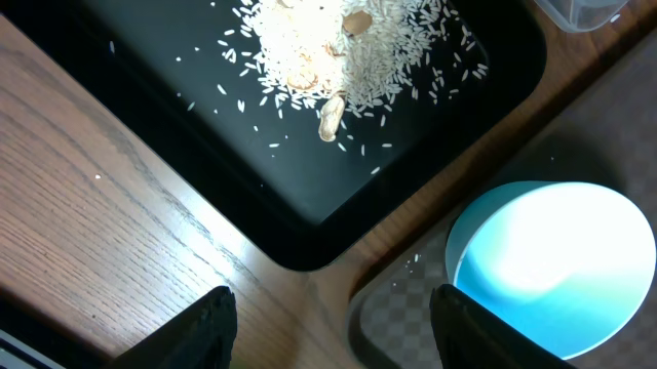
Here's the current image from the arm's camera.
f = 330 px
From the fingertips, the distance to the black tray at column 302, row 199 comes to 13.2 cm.
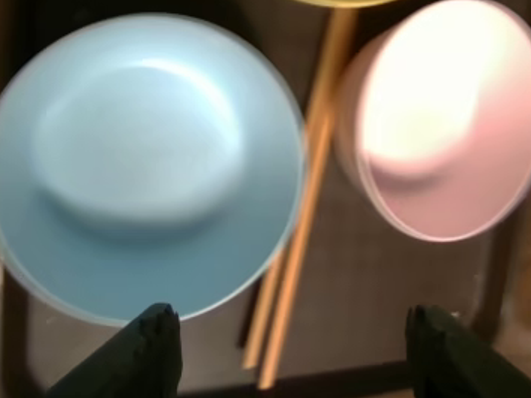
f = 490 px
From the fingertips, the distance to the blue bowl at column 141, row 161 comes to 15.0 cm.
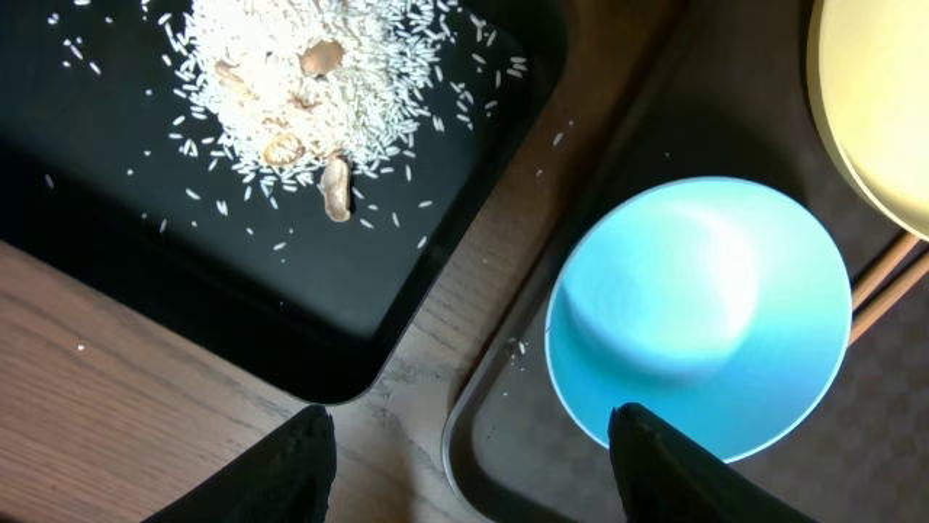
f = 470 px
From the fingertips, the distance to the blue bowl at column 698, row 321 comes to 17.3 cm.
